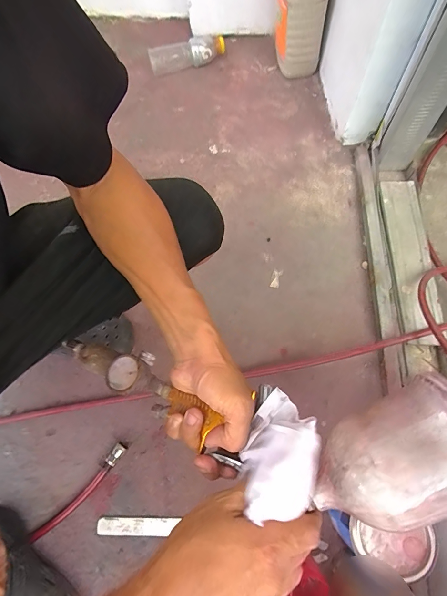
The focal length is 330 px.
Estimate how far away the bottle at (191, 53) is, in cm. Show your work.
Opposite edges: (150, 62), (225, 46)
True size ≈ 22.5 cm
Size in pixels = sqrt((225 - 150)^2 + (62 - 46)^2) = 77 px
Depth = focal length * true size / size in pixels = 330 * 22.5 / 77 = 96.4 cm
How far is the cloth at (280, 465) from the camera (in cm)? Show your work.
Opposite edges: (278, 388), (259, 526)
True size ≈ 11.5 cm
Size in pixels = sqrt((278 - 259)^2 + (526 - 388)^2) = 139 px
Depth = focal length * true size / size in pixels = 330 * 11.5 / 139 = 27.3 cm
